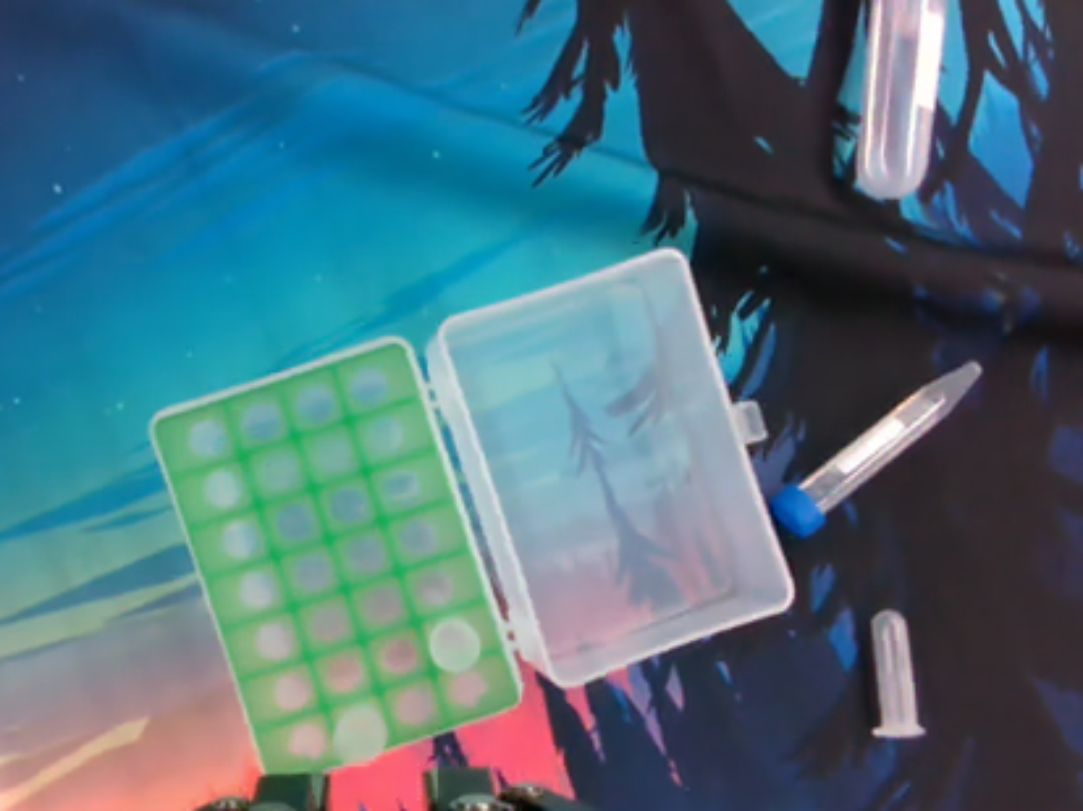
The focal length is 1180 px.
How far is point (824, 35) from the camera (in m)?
0.505
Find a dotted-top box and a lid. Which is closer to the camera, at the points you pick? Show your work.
Dotted-top box: at (302, 457), depth ≈ 37.0 cm
Lid: at (599, 431), depth ≈ 50.6 cm
Depths: 37.0 < 50.6
Closer: dotted-top box
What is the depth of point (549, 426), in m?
0.505
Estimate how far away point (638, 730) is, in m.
0.510
